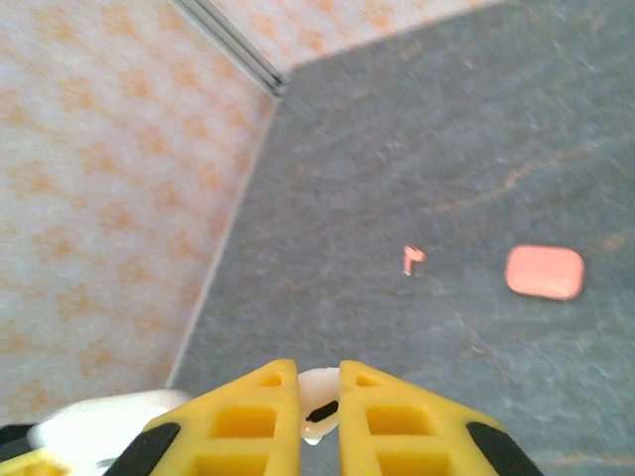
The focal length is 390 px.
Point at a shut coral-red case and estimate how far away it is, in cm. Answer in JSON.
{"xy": [545, 271], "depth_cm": 34.0}
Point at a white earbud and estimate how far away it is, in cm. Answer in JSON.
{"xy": [319, 402], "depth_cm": 9.6}
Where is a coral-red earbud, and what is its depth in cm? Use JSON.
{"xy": [414, 258], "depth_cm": 43.5}
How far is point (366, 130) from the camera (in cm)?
57.7
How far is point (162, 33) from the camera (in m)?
0.666
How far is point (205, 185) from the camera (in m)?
0.748
